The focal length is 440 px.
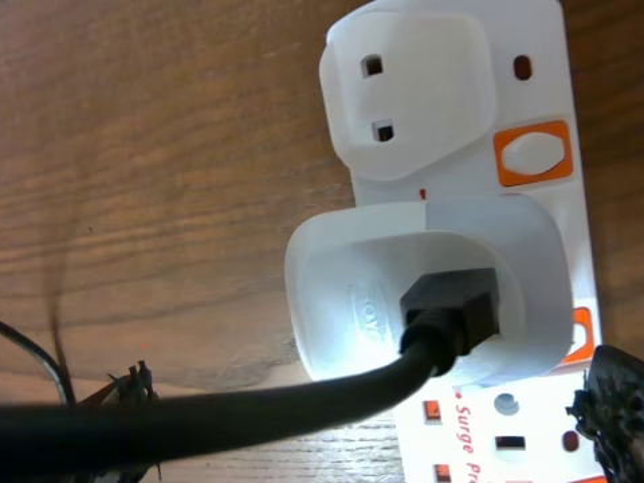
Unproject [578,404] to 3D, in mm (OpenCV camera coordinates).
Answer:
(55, 35, 89)

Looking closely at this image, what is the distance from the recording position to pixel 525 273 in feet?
0.298

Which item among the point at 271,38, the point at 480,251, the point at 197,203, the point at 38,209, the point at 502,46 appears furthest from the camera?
the point at 38,209

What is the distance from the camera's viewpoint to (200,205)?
0.599 feet

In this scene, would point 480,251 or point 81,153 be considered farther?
point 81,153

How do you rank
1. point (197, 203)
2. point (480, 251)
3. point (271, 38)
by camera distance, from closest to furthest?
point (480, 251)
point (271, 38)
point (197, 203)

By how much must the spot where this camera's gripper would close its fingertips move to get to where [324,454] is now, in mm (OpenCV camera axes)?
(-5, 55, 88)

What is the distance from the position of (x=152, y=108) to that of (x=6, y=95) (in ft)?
0.260

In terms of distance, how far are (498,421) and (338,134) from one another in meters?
0.101

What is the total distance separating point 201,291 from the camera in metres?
0.189

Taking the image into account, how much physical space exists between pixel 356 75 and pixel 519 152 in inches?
2.01

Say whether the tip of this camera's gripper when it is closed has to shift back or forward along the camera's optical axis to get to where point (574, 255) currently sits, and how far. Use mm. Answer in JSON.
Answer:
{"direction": "forward", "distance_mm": 26}

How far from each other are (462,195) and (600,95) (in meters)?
0.058

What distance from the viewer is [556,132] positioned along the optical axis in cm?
11.6

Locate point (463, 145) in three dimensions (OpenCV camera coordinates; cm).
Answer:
(4.0, -2.7, 11.9)

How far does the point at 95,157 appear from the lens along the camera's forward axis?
19.6cm

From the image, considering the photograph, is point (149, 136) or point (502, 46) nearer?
point (502, 46)

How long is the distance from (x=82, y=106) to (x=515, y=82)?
0.576 ft

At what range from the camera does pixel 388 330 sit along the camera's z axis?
0.102 m

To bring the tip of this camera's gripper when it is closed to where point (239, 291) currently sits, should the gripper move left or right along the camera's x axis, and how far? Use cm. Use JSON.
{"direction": "left", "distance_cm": 4.0}

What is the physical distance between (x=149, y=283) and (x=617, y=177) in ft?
0.612

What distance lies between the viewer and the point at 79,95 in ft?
0.635

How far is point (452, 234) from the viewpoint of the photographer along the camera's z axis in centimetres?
9.4

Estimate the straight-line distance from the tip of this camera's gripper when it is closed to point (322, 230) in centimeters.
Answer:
4.0

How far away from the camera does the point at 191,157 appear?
0.180 metres

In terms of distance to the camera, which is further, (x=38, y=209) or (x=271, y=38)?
(x=38, y=209)

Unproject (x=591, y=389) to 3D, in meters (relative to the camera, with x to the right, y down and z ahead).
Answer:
(0.054, 0.030, 0.084)
